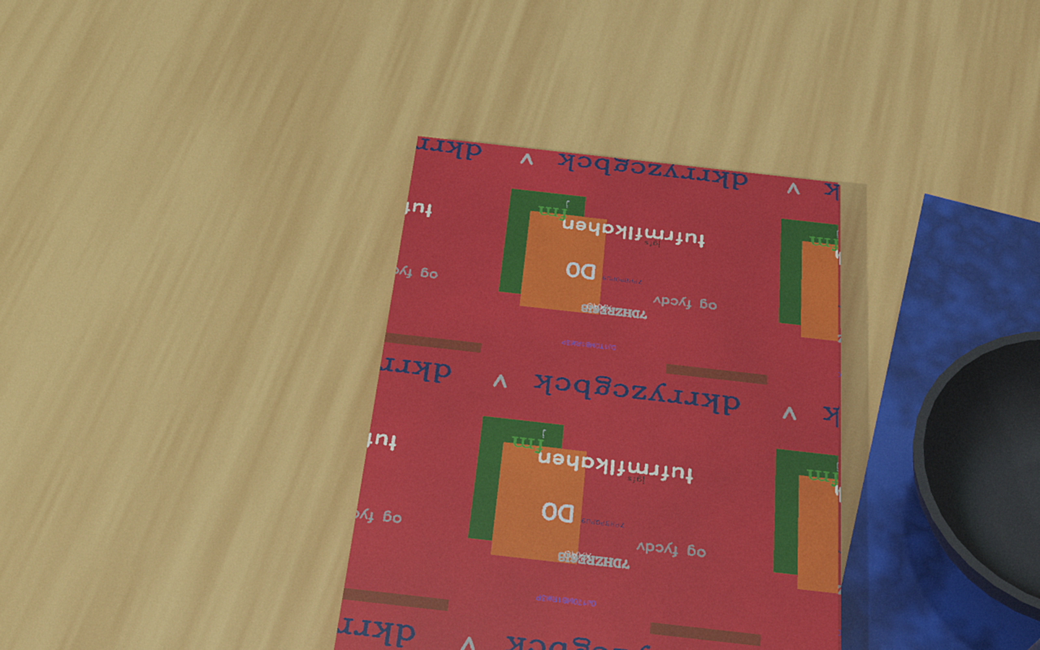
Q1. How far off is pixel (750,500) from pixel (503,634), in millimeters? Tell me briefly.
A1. About 85 millimetres.

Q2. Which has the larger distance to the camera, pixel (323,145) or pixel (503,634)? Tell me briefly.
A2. That's pixel (323,145).

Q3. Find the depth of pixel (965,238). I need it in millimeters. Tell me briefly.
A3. Somewhere near 648 millimetres.

